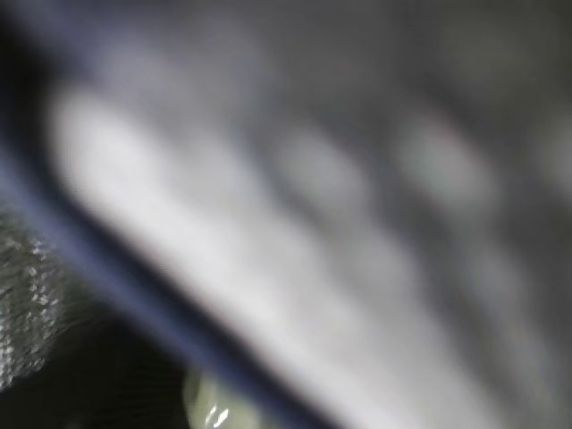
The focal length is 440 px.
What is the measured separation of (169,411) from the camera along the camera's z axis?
7.5 cm

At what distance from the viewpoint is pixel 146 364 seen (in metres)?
0.073

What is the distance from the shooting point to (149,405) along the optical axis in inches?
2.59
